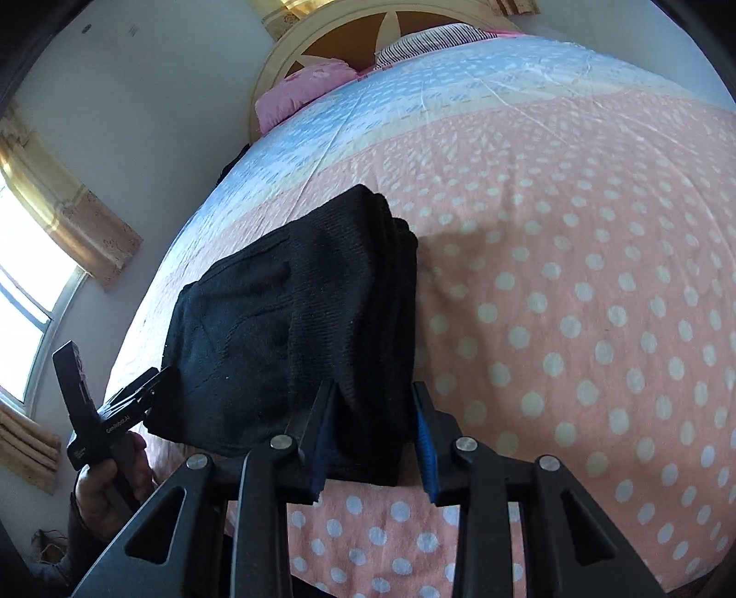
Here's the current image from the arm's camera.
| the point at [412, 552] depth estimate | 9 centimeters |
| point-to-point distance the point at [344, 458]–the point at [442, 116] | 40 centimeters |
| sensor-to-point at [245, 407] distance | 16 centimeters |
